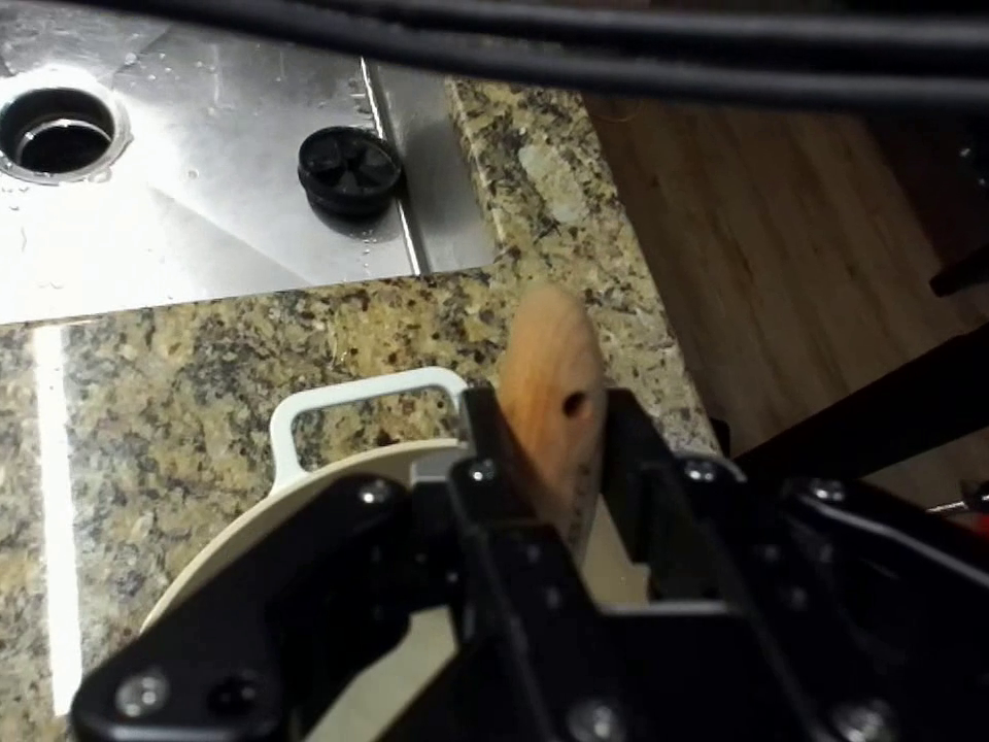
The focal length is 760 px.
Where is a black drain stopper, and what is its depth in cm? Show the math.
Location: (350, 166)
Edge pixels: (299, 172), (402, 172)
Size in the image = 402 - 299 = 103 px
True size ~ 8.5 cm
Depth = focal length * true size / size in the image = 760 * 8.5 / 103 = 62.7 cm
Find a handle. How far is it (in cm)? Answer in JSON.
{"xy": [433, 377], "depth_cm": 30.7}
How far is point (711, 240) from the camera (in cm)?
159.5
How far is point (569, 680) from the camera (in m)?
0.078
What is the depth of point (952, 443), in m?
1.492
